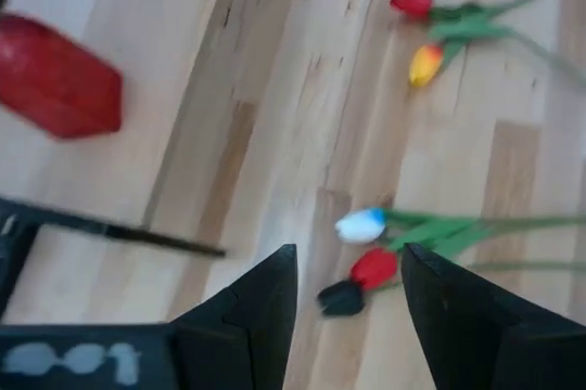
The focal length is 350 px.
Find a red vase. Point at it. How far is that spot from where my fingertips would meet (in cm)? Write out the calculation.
Where the fingertips would meet: at (353, 259), depth: about 11.0 cm
Red vase: at (38, 74), depth: about 21.0 cm
Ahead = object depth - fingertip depth = 21.0 - 11.0 = 10.0 cm
Right of the fingertips: about -18.1 cm
Down from the fingertips: about -9.4 cm
Distance = sqrt(ahead^2 + right^2 + down^2) = sqrt(10.0^2 + (-18.1)^2 + (-9.4)^2) = 22.7 cm
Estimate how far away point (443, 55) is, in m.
0.398
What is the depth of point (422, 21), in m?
0.416
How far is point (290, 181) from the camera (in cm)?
39.2
